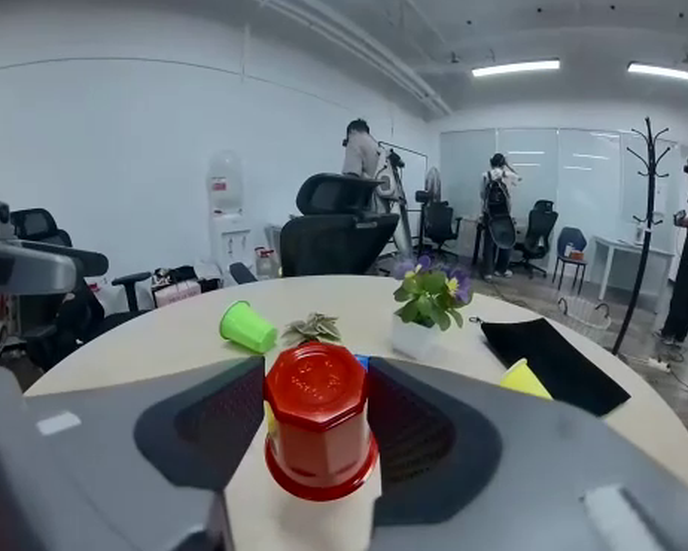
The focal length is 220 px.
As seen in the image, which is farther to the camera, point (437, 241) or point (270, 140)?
point (437, 241)

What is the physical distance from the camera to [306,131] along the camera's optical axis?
2062mm

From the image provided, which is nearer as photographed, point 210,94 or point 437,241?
point 210,94

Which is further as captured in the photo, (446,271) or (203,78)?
(203,78)

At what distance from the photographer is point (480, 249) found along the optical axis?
11.488 ft

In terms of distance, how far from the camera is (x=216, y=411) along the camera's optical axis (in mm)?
74

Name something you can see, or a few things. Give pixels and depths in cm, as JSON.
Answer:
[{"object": "upside-down red plastic cup", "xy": [320, 420], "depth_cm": 10.1}]

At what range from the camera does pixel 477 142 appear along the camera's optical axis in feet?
11.060

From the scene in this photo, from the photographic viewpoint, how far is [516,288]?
2.562 meters

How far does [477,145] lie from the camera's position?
338.9cm

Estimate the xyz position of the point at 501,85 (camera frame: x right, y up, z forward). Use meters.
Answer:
(2.867, 3.174, 2.722)

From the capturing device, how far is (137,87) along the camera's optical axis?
2.941 feet

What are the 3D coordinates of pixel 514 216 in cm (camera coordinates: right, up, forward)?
(288.1, 90.4, 325.9)

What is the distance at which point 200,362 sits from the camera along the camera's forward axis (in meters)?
0.301

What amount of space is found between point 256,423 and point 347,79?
336.2cm

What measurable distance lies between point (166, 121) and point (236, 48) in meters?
0.983

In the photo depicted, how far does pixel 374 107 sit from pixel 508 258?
9.544ft

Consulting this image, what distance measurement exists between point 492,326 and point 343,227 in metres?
0.480
